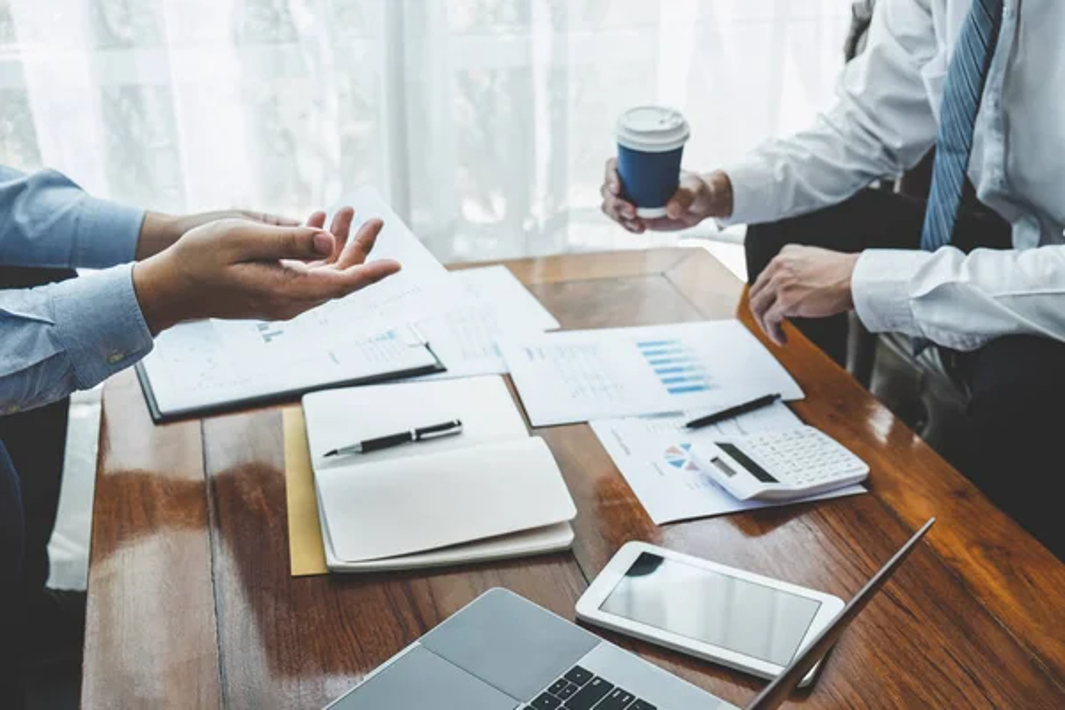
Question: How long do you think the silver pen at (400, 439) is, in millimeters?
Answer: 130 millimeters

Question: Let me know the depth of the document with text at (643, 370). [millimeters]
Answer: 1735 millimeters

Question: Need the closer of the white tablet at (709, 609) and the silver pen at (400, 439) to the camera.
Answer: the white tablet

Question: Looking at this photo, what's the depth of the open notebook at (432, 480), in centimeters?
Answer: 150.8 centimeters

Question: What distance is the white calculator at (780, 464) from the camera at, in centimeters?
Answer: 153.6 centimeters

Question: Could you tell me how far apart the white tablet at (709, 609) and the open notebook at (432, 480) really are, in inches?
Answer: 11.3 inches

